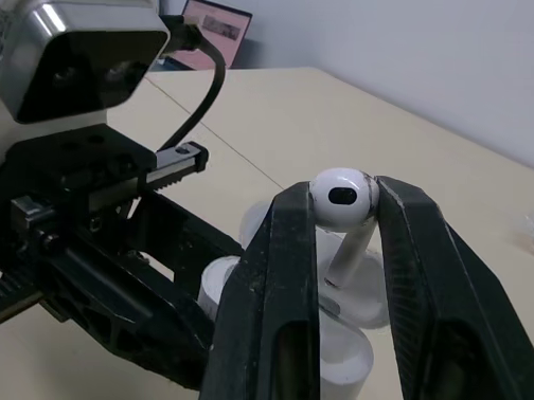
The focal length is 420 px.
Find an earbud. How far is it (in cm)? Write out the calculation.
Position in the image: (345, 195)
Edges: (340, 168), (357, 266)
Size in the image = sqrt((357 - 340)^2 + (266 - 168)^2) = 99 px
Physical size ≈ 2.4 cm
Depth = focal length * physical size / size in the image = 420 * 2.4 / 99 = 10.2 cm
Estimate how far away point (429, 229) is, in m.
0.073
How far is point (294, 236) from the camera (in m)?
0.072
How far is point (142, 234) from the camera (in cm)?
15.3
